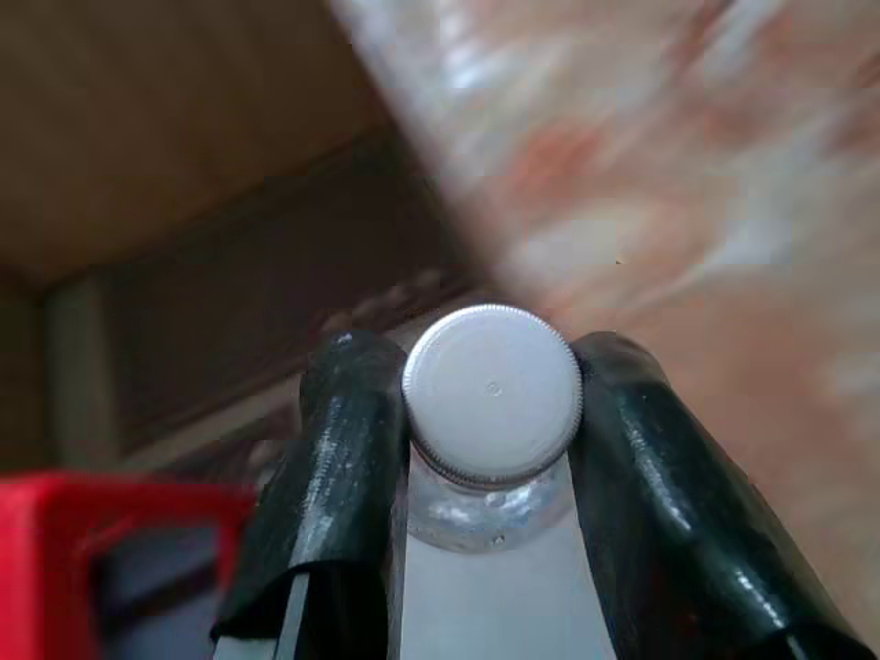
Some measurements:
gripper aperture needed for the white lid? The span of the white lid from edge to edge is 2.6 cm.
